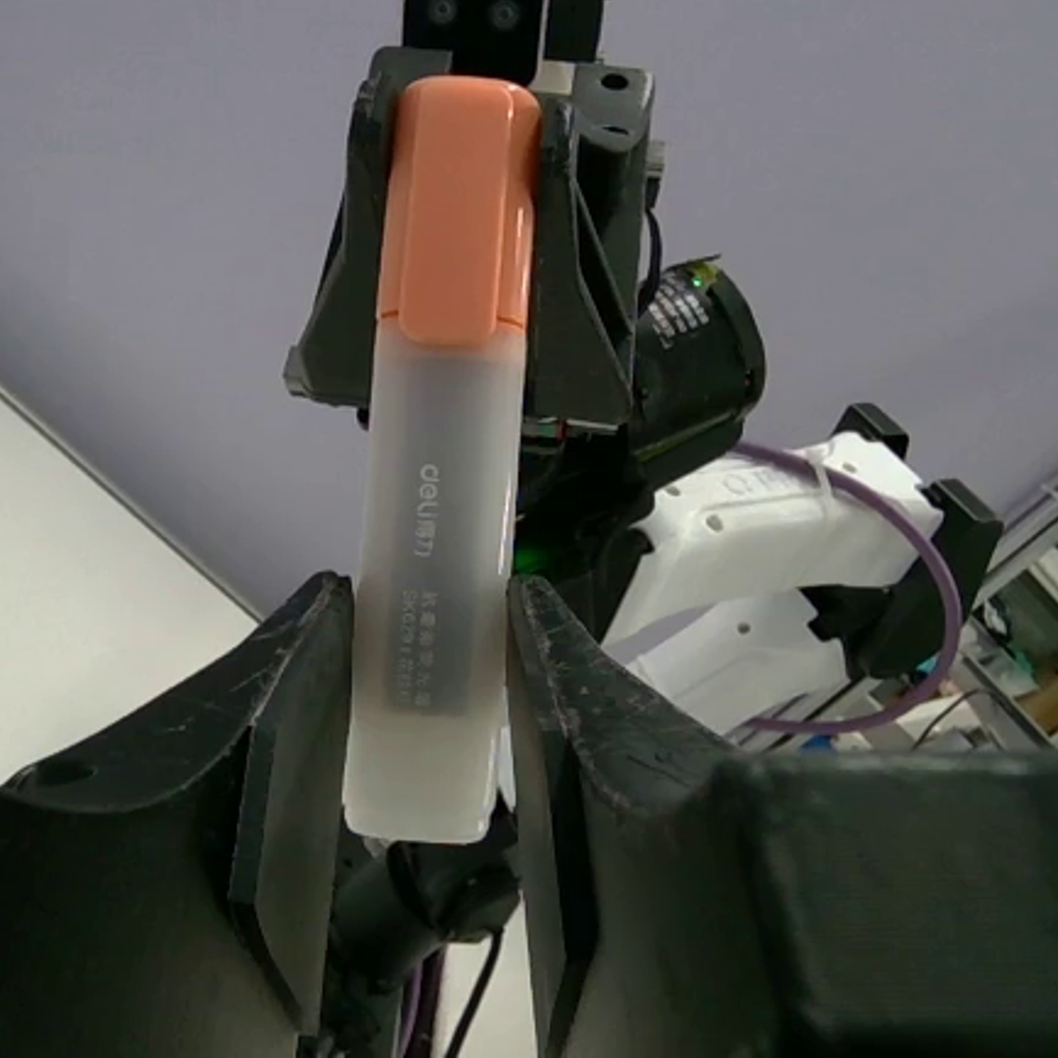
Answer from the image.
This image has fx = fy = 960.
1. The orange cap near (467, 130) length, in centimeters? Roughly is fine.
4 cm, roughly.
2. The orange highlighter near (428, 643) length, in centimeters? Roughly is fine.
12 cm, roughly.
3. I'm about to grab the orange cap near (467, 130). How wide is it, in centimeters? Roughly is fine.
Around 2 cm across.
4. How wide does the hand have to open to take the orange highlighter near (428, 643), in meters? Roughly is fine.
I'd estimate 0.02 m.
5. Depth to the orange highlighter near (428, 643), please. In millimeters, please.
The camera is 144 mm from the orange highlighter near (428, 643).
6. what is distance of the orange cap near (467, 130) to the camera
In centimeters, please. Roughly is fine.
Looks like 14 cm.
